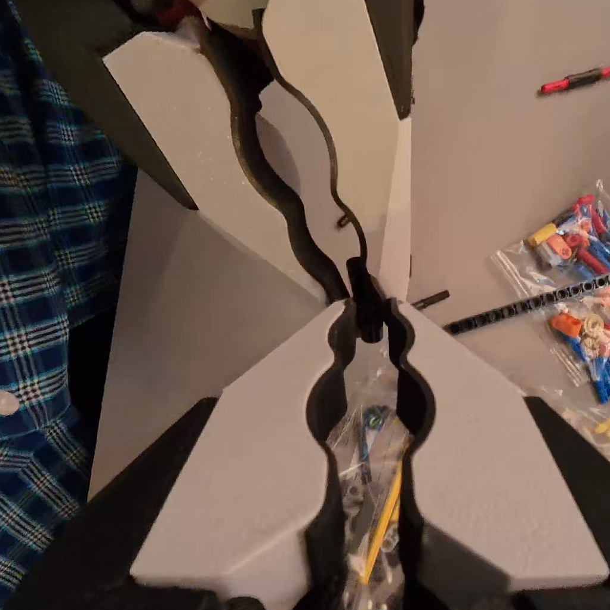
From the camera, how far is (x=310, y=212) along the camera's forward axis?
27.2cm

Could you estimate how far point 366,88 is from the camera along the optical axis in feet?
0.402

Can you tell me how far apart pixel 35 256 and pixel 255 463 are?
18.2 centimetres

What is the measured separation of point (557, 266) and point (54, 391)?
0.264 meters

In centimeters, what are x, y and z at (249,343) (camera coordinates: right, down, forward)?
(-2.7, 2.2, 25.8)

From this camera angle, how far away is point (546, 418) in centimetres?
8.3

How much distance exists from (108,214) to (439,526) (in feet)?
0.874

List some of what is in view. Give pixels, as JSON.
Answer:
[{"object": "small black plastic connector", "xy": [366, 296]}]

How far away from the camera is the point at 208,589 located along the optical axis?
6.1 centimetres

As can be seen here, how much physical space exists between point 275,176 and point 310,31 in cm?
4.2

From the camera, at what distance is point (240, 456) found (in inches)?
3.20

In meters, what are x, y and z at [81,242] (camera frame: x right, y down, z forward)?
(-0.115, -0.031, 0.279)

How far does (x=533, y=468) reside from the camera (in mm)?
73

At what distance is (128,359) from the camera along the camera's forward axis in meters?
0.254

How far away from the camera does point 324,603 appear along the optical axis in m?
0.228
